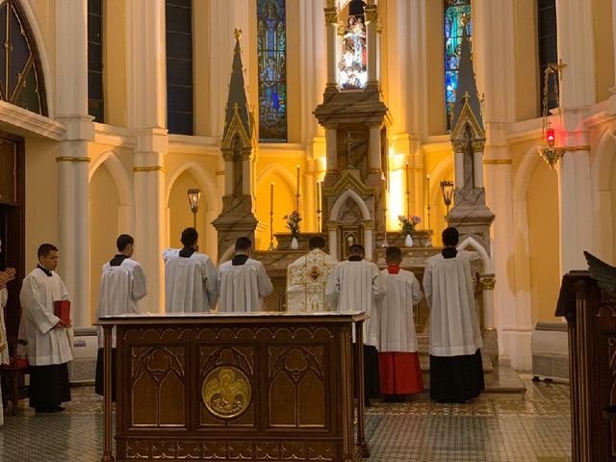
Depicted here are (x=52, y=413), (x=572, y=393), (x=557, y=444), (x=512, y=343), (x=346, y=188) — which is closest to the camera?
(x=572, y=393)

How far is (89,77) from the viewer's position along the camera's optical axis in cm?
1905

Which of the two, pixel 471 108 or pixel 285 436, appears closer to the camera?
pixel 285 436

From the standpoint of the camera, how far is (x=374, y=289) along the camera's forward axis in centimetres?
1191

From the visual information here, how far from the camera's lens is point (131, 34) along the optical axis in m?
19.1

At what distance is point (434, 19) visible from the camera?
21406mm

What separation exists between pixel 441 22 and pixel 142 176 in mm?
7340

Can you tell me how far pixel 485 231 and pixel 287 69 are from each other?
8.10 m

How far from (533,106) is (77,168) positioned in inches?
349

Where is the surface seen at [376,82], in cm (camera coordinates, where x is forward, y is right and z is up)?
(1700, 117, 253)

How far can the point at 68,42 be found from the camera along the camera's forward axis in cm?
1614

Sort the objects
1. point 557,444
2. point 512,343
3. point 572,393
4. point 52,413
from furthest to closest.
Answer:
point 512,343 > point 52,413 > point 557,444 > point 572,393

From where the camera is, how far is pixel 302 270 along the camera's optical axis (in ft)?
39.2

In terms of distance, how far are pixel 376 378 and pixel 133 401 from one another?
16.0ft

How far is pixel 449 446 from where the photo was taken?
8547 millimetres

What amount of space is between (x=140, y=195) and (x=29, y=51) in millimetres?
4040

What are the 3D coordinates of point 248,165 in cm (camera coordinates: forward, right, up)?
(1630, -96, 107)

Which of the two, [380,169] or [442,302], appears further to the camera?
[380,169]

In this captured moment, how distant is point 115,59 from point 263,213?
174 inches

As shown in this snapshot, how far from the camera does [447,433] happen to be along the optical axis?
9297 millimetres

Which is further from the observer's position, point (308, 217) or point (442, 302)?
point (308, 217)

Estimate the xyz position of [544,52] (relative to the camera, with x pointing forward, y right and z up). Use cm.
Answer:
(1962, 463, 350)

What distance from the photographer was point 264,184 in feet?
69.6
